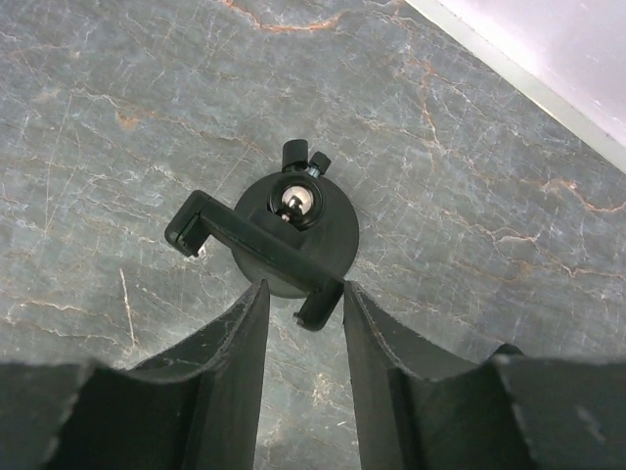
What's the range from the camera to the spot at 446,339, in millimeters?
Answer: 339 mm.
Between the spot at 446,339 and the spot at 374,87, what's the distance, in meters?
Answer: 0.241 m.
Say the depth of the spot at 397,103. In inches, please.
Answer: 14.2 in.
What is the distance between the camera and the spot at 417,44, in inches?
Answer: 14.5 in.
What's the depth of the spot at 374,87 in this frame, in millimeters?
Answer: 361 mm.
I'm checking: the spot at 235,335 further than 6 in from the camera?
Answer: No.
